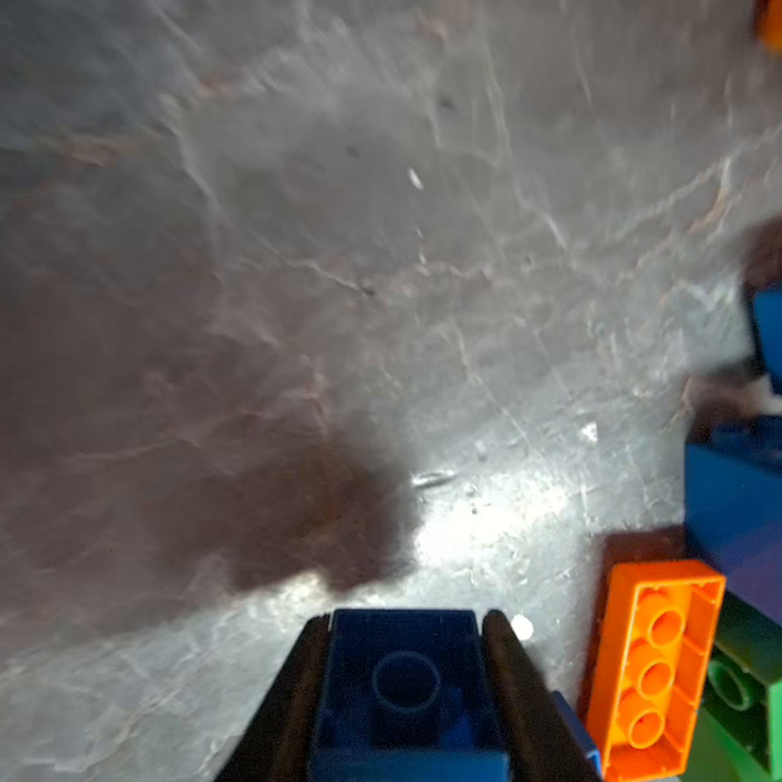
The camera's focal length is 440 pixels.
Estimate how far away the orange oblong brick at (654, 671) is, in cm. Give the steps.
True size ≈ 3.4 cm
Edges: (590, 658), (704, 682)
Size in the image = √((704 - 590)² + (682 - 658)²) = 116 px
Distance from the camera = focal length · true size / size in the image = 440 · 3.4 / 116 = 12.9 cm
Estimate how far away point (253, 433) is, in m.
0.104
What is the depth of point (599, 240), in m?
0.117
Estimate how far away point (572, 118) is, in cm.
10.9
